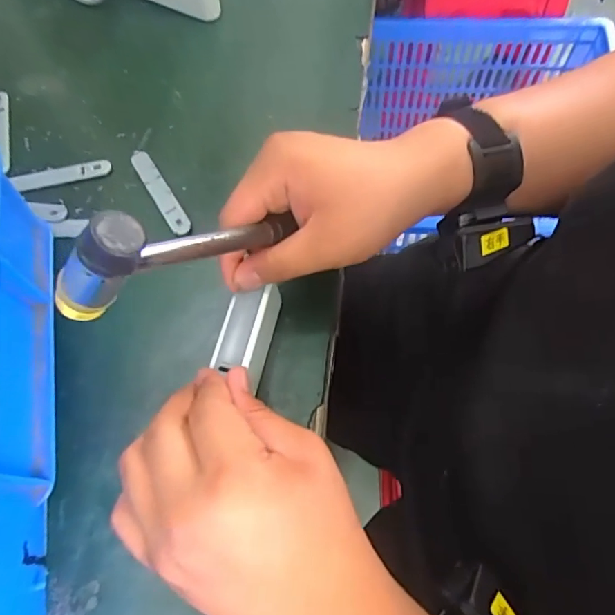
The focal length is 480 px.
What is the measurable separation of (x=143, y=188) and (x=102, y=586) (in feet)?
0.93

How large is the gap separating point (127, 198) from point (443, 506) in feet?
1.09

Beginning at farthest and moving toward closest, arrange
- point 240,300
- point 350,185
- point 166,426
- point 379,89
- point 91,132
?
point 379,89 → point 91,132 → point 240,300 → point 350,185 → point 166,426

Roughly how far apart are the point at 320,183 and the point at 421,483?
0.27 meters

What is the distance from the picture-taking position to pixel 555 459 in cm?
24.1

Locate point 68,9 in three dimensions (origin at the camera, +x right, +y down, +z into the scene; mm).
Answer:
(-239, -298, 478)

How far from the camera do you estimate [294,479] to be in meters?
0.21

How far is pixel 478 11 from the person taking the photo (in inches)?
37.54

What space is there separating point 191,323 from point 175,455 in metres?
0.13

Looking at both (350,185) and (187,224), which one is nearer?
(350,185)

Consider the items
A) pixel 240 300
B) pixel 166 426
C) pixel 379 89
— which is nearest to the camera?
pixel 166 426

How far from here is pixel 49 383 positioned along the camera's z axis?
32.5cm

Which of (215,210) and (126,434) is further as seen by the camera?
(215,210)

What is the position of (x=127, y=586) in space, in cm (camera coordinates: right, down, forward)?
(-10.6, 16.3, 28.1)

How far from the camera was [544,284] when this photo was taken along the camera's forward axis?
0.28 metres

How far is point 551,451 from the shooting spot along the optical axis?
0.803 ft

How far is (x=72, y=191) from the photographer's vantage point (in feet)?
1.29

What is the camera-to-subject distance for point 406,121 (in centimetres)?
113.8

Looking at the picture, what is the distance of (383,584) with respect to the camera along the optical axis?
0.23m

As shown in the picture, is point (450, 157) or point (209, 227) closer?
point (450, 157)

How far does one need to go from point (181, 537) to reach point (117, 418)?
14.8 centimetres

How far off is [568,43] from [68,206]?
97.6 cm

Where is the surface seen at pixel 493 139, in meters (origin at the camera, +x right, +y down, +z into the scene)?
(0.112, -0.101, 0.287)
